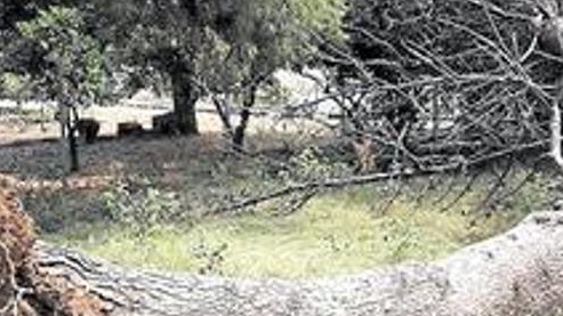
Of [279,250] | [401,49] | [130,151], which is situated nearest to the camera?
[279,250]

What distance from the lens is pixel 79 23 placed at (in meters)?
10.2

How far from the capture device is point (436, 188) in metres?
9.55

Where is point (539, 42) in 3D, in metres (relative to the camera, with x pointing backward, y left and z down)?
(-9.32, -2.13, -0.95)

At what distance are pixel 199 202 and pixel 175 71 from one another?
2.27 meters

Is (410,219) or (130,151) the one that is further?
(130,151)

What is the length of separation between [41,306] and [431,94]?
6.36m

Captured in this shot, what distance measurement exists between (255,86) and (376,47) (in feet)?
4.49

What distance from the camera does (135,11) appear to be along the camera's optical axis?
31.8 feet

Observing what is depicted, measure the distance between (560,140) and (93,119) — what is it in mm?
10128

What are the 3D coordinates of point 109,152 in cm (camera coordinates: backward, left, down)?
(-1368, 207, -7)

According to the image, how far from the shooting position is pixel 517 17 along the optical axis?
30.3 ft

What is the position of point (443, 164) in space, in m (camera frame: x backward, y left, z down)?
(-8.47, -1.22, 0.05)

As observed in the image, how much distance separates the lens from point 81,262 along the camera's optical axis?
327 centimetres

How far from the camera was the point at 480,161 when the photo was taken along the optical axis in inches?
335

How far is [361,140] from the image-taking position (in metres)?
9.25

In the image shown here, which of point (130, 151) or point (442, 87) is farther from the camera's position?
point (130, 151)

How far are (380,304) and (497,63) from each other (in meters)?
5.12

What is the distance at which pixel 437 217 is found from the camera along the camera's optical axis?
8542mm

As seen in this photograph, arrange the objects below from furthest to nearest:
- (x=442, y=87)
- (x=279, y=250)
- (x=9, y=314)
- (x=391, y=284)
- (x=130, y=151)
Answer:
(x=130, y=151) → (x=442, y=87) → (x=279, y=250) → (x=391, y=284) → (x=9, y=314)

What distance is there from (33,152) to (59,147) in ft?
1.39

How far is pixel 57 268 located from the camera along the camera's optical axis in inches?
123

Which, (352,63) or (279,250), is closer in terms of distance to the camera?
(279,250)
